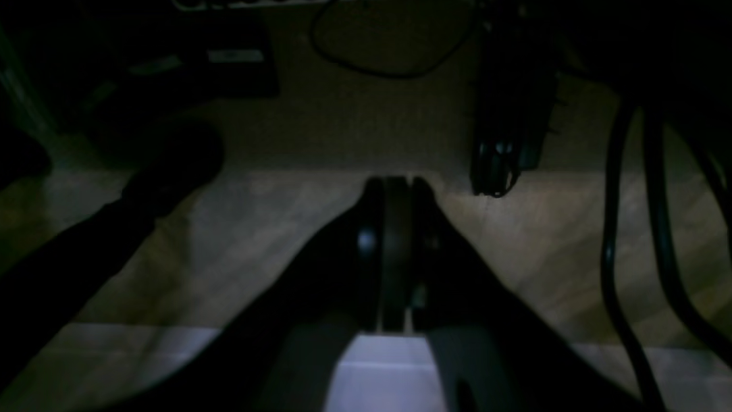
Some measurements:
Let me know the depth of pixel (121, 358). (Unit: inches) That's 16.4in.
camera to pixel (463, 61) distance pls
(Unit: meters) Looks like 0.252m.
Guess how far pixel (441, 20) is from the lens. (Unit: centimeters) That's 23.8cm.
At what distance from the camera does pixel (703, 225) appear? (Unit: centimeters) The depth is 30.5cm.
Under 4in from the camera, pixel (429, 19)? no
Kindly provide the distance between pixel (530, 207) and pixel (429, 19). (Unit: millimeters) 178mm
